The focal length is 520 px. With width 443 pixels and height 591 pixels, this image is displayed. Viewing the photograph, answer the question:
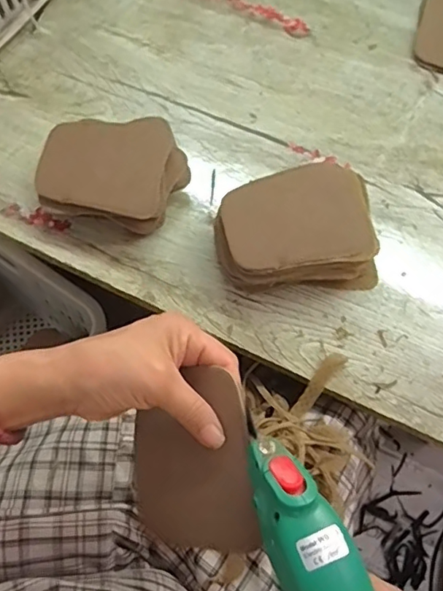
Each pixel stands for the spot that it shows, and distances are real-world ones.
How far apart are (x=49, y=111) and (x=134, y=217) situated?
7.31 inches

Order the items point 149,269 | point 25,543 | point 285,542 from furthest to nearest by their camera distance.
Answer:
point 149,269 → point 25,543 → point 285,542

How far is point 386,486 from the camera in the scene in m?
0.91

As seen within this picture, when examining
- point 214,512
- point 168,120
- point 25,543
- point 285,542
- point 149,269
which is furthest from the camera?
point 168,120

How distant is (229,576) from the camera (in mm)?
383

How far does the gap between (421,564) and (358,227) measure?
27.42 inches

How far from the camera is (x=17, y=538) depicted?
0.38 m

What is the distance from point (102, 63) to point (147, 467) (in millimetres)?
455

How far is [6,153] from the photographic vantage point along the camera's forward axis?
1.779 feet

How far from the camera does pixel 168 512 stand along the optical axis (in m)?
0.32

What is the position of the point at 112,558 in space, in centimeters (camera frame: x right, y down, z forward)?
(-8.9, 21.6, 40.8)

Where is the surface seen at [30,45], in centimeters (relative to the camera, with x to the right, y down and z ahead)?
(-21.3, -27.5, 61.4)

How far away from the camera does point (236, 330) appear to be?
46.2 centimetres

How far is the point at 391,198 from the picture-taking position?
526mm

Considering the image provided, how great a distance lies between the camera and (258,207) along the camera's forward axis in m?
0.45

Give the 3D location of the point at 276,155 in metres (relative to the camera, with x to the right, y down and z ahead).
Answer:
(0.055, -0.139, 0.546)

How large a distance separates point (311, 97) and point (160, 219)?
223 mm

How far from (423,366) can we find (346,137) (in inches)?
9.95

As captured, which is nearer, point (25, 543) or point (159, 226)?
point (25, 543)

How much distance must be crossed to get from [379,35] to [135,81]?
0.918 ft

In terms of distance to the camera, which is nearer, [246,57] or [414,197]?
[414,197]

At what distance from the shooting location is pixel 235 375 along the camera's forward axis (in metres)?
0.32

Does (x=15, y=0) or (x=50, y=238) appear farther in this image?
(x=15, y=0)
